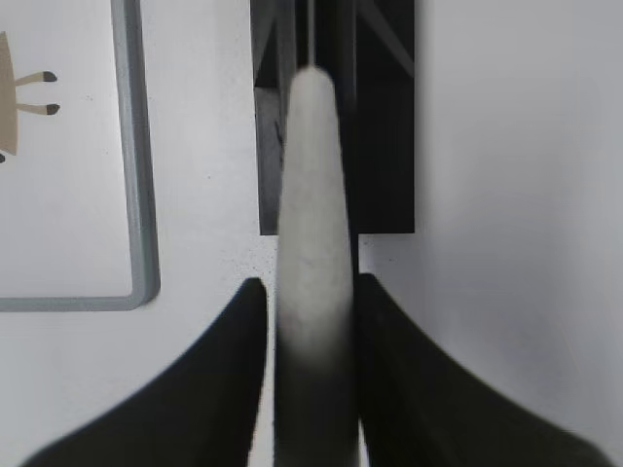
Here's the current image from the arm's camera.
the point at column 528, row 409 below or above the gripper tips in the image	below
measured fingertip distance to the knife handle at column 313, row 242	0.030 metres
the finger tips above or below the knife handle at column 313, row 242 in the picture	below
